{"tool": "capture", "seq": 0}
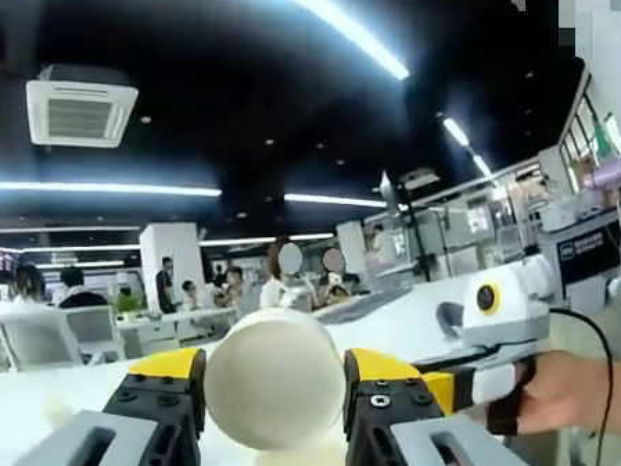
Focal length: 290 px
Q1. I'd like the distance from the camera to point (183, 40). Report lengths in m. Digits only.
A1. 1.62

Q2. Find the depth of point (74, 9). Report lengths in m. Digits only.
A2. 0.96

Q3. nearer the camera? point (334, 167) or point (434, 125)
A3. point (434, 125)

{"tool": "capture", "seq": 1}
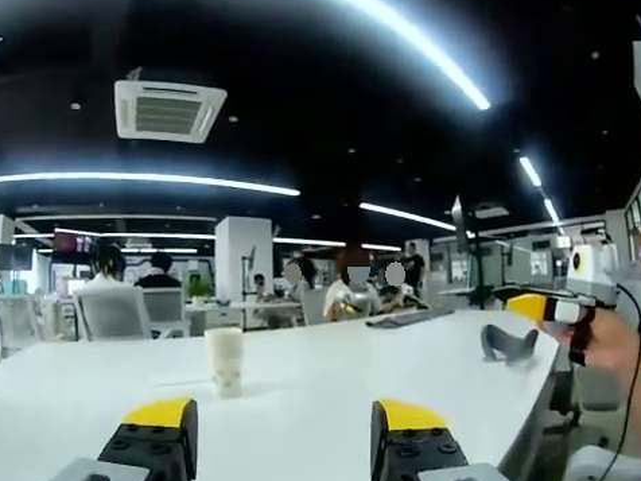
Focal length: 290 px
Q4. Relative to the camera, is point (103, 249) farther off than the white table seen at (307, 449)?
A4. Yes.

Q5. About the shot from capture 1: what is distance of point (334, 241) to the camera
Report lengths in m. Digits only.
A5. 5.50

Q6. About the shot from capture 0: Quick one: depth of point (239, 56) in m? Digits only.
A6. 1.94

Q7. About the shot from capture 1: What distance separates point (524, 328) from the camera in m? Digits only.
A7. 0.89

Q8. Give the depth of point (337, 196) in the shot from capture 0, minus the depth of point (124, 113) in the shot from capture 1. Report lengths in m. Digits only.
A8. 3.67

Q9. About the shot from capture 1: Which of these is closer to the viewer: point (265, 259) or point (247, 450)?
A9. point (247, 450)

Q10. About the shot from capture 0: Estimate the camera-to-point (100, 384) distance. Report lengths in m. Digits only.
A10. 0.58

